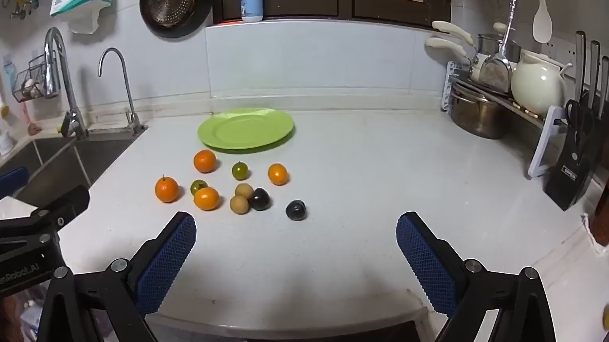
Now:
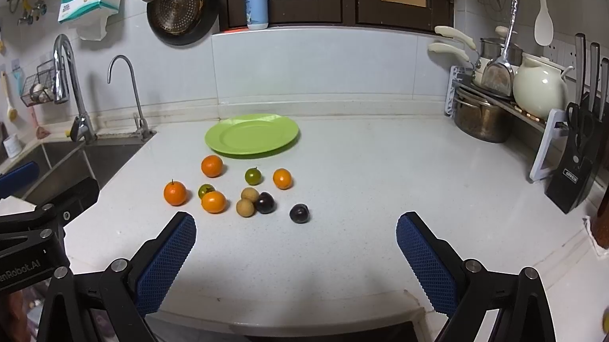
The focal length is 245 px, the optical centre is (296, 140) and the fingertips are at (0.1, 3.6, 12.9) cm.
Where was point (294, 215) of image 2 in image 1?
[290, 212]
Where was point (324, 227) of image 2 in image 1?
[322, 224]
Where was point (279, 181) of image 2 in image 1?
[274, 176]
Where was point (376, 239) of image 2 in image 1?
[376, 237]
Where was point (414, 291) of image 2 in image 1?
[416, 291]
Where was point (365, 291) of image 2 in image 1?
[366, 291]
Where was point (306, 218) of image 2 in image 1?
[303, 215]
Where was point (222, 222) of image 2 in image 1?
[215, 219]
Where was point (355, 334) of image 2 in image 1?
[355, 335]
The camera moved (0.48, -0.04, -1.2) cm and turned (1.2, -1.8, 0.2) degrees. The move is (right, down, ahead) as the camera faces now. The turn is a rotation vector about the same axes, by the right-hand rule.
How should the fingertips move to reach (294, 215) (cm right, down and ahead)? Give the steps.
In image 1: (290, 212)
Lens distortion: small
With the camera's turn undone = (290, 212) rotated by (-1.2, 1.8, -0.2) degrees = (298, 218)
Disparity in x = 298 - 294 = 4 px, too small to triangulate
Depth by eye ≈ 31.6 cm
Right of the camera ≈ -0.3 cm
Down from the camera ≈ 10.0 cm
From the fingertips = (right, down, depth) - fingertips = (-0.3, 10.0, 31.6) - (0.1, 3.6, 12.9) = (-0.4, 6.4, 18.7) cm
Is that point where the fingertips would close? no
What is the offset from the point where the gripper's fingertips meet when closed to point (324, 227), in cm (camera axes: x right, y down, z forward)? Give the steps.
In image 1: (322, 224)
Lens distortion: small
With the camera's turn undone = (322, 224) rotated by (-1.2, 1.8, -0.2) degrees = (330, 230)
Disparity in x = 330 - 324 = 6 px, too small to triangulate
Depth by eye ≈ 31.4 cm
Right of the camera ≈ 3.8 cm
Down from the camera ≈ 11.7 cm
From the fingertips = (right, down, depth) - fingertips = (3.8, 11.7, 31.4) - (0.1, 3.6, 12.9) = (3.7, 8.1, 18.5) cm
Is that point where the fingertips would close? no
